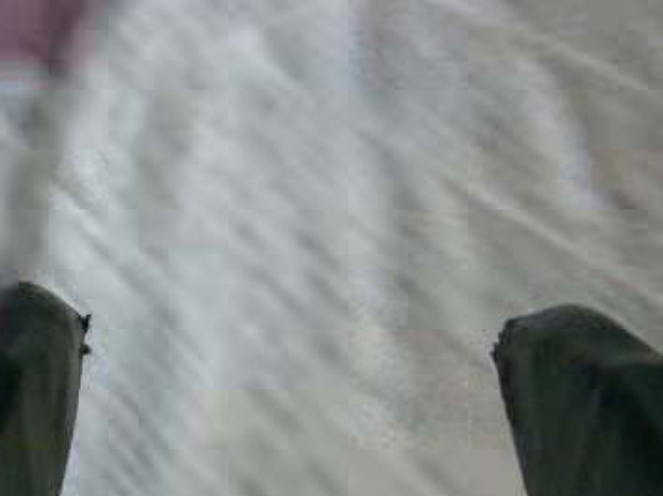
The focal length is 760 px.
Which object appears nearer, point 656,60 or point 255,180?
point 255,180

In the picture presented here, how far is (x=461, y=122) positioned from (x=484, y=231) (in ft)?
0.178

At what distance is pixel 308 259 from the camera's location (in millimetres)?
224

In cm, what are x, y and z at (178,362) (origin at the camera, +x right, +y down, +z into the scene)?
(-4.0, 3.0, 19.4)

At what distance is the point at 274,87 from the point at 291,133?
1.11 inches

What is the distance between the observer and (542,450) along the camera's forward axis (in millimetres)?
94

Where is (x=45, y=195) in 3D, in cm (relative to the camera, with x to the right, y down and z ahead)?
(-9.1, -1.7, 23.5)

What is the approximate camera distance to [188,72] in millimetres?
288

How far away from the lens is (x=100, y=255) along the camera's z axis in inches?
8.59

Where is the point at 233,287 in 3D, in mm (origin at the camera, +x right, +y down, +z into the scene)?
(-28, 11, 214)

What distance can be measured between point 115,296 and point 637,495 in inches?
6.39

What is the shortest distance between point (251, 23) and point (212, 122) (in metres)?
0.069

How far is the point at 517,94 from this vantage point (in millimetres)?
292

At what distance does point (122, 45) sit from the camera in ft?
0.980

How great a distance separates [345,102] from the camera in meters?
0.281

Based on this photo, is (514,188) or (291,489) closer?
(291,489)

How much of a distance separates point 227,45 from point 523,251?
145mm

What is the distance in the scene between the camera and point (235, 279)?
0.709 ft

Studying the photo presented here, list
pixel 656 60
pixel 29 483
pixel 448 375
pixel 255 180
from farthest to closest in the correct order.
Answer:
pixel 656 60
pixel 255 180
pixel 448 375
pixel 29 483

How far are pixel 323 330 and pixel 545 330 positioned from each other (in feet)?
0.371

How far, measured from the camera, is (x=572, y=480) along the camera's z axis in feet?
0.278

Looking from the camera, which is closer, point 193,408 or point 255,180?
point 193,408

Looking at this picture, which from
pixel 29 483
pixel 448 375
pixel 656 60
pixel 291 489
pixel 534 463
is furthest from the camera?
pixel 656 60
